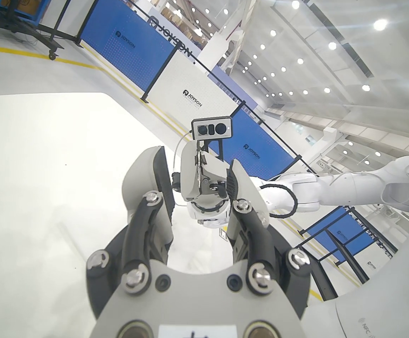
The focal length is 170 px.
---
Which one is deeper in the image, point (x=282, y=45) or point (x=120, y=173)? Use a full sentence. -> Between point (x=120, y=173) and point (x=282, y=45), the more distant from the lens is point (x=282, y=45).
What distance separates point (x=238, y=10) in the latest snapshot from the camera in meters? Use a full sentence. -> The depth of point (x=238, y=10) in the latest snapshot is 3.97 meters.
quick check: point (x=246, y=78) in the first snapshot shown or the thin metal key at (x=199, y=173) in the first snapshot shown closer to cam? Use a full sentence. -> Looking at point (x=246, y=78) in the first snapshot shown and the thin metal key at (x=199, y=173) in the first snapshot shown, the camera sits closer to the thin metal key at (x=199, y=173) in the first snapshot shown.
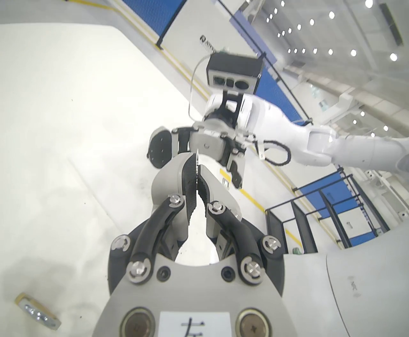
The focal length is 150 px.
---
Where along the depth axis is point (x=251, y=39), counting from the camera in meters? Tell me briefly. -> Point (x=251, y=39) sits 1.98 meters from the camera.
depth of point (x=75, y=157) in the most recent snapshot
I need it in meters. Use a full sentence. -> Along the camera's viewing axis, point (x=75, y=157) in the most recent snapshot is 0.23 meters out.
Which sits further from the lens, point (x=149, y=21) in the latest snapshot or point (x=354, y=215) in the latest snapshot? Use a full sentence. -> Of the pair point (x=354, y=215) in the latest snapshot and point (x=149, y=21) in the latest snapshot, the one farther out is point (x=354, y=215) in the latest snapshot.
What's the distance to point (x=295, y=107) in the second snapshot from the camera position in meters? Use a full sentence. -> The camera depth at point (x=295, y=107) in the second snapshot is 2.42 meters.
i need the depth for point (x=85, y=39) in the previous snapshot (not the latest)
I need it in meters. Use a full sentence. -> From where the picture was taken, point (x=85, y=39) in the previous snapshot (not the latest) is about 2.44 meters away.
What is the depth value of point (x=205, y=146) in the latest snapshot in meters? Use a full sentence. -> The distance between the lens and point (x=205, y=146) in the latest snapshot is 0.24 meters.
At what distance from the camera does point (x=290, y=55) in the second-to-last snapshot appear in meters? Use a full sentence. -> The distance from the camera to point (x=290, y=55) in the second-to-last snapshot is 4.62 meters.
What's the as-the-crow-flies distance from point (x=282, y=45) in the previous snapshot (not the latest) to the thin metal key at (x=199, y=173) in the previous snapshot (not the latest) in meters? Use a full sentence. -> The segment joining point (x=282, y=45) in the previous snapshot (not the latest) and the thin metal key at (x=199, y=173) in the previous snapshot (not the latest) has a length of 6.00 meters.
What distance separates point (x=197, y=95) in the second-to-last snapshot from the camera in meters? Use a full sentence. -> The picture puts point (x=197, y=95) in the second-to-last snapshot at a depth of 2.53 meters.
